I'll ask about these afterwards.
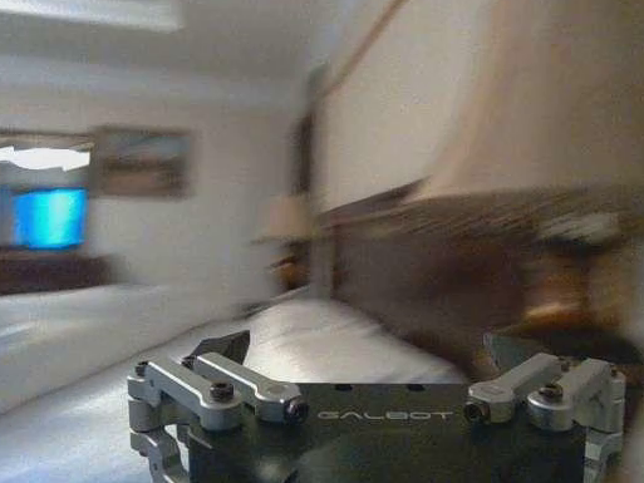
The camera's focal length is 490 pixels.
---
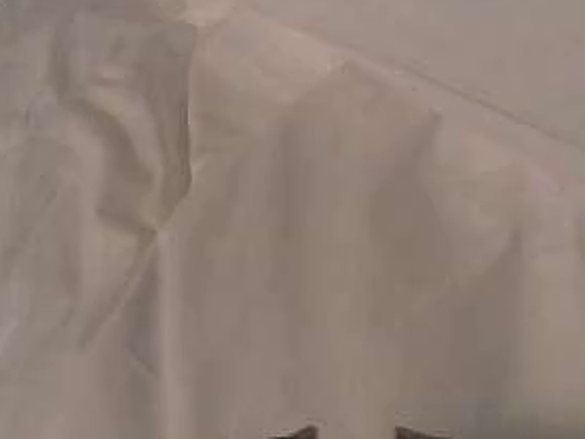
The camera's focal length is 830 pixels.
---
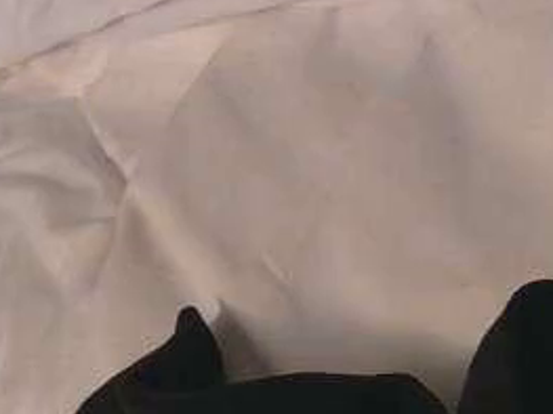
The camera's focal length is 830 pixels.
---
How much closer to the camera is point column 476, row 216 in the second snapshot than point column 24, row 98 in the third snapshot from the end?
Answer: 3.82 m
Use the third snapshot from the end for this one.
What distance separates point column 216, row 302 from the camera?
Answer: ~2.45 m
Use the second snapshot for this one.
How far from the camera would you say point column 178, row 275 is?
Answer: ~0.36 m
